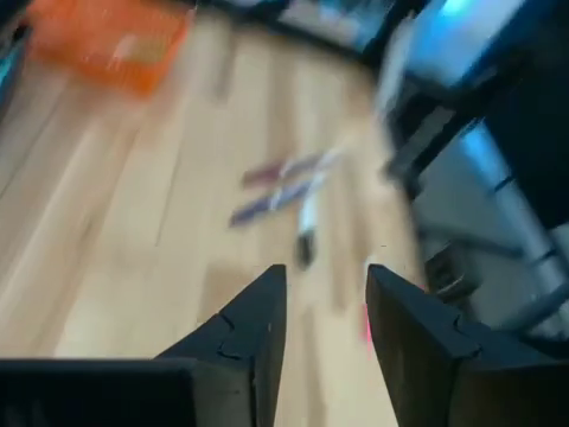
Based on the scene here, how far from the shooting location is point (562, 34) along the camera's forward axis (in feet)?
2.126

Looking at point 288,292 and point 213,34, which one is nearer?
point 288,292

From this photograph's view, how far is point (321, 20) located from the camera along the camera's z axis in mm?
683

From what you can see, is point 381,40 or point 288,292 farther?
point 381,40

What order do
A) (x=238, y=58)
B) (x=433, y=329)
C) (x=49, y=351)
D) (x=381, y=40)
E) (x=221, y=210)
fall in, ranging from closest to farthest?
(x=433, y=329), (x=49, y=351), (x=221, y=210), (x=238, y=58), (x=381, y=40)

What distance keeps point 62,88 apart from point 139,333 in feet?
0.890

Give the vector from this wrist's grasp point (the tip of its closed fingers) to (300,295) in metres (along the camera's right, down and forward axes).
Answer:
(0.002, 0.053, 0.234)

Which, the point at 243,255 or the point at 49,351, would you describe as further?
the point at 243,255

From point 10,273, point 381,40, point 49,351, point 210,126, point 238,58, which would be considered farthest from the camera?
point 381,40

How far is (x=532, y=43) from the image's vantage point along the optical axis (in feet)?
2.236

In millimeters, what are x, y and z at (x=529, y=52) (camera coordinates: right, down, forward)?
(440, -288, 675)

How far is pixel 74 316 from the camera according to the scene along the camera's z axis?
26.6cm

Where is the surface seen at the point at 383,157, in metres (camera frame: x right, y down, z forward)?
(0.138, -0.078, 0.531)

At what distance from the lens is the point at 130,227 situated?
12.78 inches

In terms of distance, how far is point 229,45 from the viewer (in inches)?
22.17

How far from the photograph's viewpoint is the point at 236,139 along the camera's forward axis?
44.2 centimetres

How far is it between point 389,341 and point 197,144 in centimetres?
36.2

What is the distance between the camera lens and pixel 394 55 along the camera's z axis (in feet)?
1.998

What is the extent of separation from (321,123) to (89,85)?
11.11 inches

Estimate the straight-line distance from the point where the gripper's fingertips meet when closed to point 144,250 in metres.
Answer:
0.242

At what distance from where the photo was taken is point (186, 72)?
484mm

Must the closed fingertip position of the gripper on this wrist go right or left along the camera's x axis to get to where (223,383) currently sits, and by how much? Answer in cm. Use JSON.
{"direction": "left", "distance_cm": 2.0}

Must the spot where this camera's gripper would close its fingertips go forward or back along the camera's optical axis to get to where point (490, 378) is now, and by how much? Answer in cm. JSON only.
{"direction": "back", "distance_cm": 5.8}

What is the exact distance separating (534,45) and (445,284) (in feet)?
1.852

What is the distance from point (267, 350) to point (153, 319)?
0.239 m

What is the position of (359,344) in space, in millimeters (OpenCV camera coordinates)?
(66, 115, 333)

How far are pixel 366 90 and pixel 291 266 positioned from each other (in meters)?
0.400
